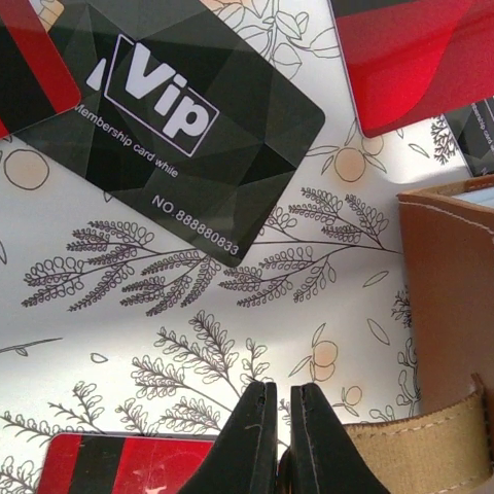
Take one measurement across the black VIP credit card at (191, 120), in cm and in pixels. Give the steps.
Physical span ~ 6.9 cm
Endpoints: (50, 34), (289, 180)
Span in the image = sqrt((289 - 50)**2 + (180 - 34)**2) = 280 px
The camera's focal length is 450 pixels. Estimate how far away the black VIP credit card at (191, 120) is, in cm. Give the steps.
Depth = focal length * physical span / span in the image = 450 * 6.9 / 280 = 11.1 cm
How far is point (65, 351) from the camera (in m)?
0.110
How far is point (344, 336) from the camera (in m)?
0.146
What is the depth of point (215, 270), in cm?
12.4
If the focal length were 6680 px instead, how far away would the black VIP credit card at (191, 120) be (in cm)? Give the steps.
Depth = focal length * physical span / span in the image = 6680 * 6.9 / 280 = 164.6 cm
